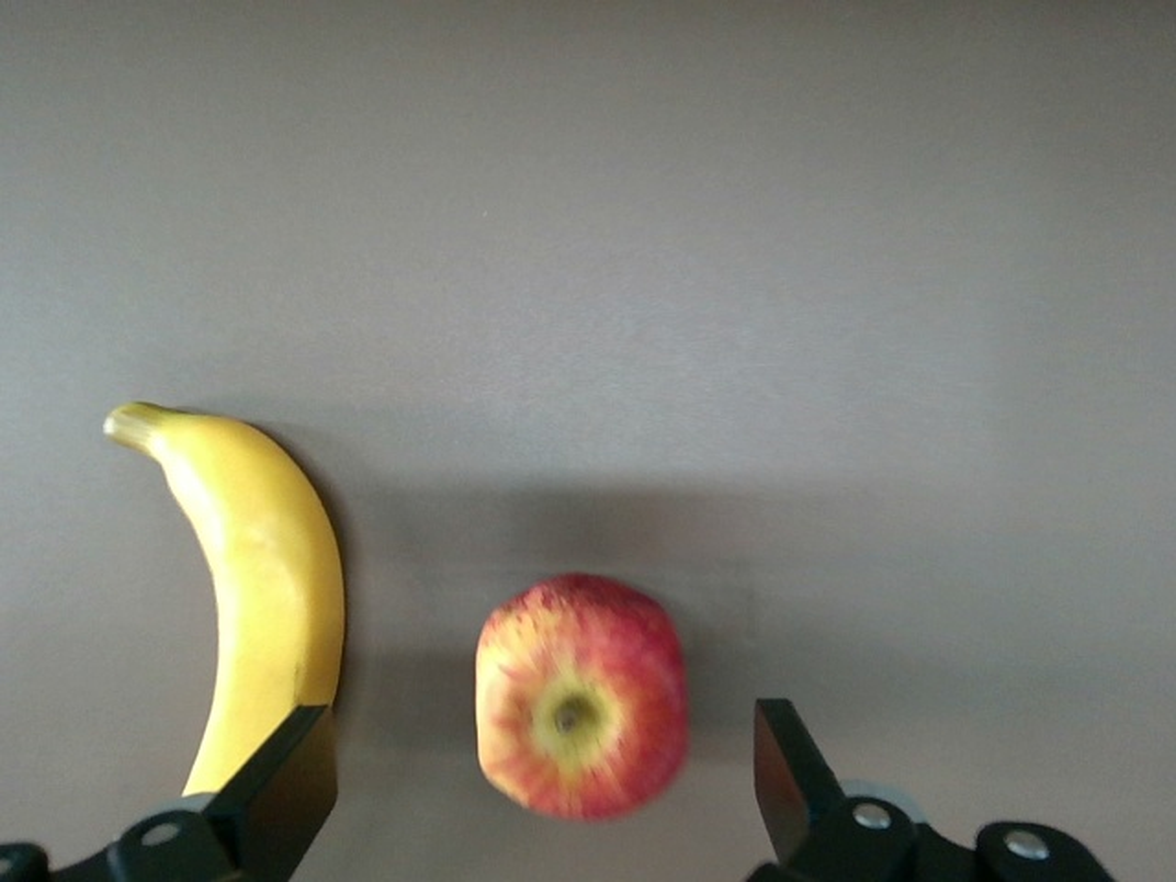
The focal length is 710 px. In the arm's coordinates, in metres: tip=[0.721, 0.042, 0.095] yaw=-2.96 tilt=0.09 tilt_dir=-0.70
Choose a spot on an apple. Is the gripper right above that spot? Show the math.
Apple: pixel (583, 695)
Spot straight below the gripper: (567, 660)
Gap right in the image ≈ 0.005 m
Gap up in the image ≈ -0.011 m
Image right, in the arm's axes = (cos(yaw), sin(yaw)) = (cos(-2.96), sin(-2.96)) = (-0.984, -0.181)
Image up, in the arm's axes = (-sin(yaw), cos(yaw)) = (0.181, -0.984)
Move = gap right × image right + gap up × image up = 0.005 × (-0.984, -0.181) + (-0.011) × (0.181, -0.984) = (-0.007, 0.010) m
New position = tip + move = (0.721, 0.042) + (-0.007, 0.010) = (0.714, 0.052) m
Distance to move = √((-0.007)² + 0.010²) = 0.012 m
Lined up (within 0.02 m)? 0.012 < 0.02, so yes
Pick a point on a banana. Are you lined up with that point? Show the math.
Banana: pixel (258, 588)
Spot straight below the gripper: (567, 660)
Gap right in the image ≈ -0.104 m
Gap up in the image ≈ 0.016 m
Image right, in the arm's axes = (cos(yaw), sin(yaw)) = (cos(-2.96), sin(-2.96)) = (-0.984, -0.181)
Image up, in the arm's axes = (-sin(yaw), cos(yaw)) = (0.181, -0.984)
Move = gap right × image right + gap up × image up = -0.104 × (-0.984, -0.181) + 0.016 × (0.181, -0.984) = (0.105, 0.003) m
New position = tip + move = (0.721, 0.042) + (0.105, 0.003) = (0.826, 0.045) m
Distance to move = √(0.105² + 0.003²) = 0.105 m
Lined up (within 0.02 m)? 0.105 ≥ 0.02, so no
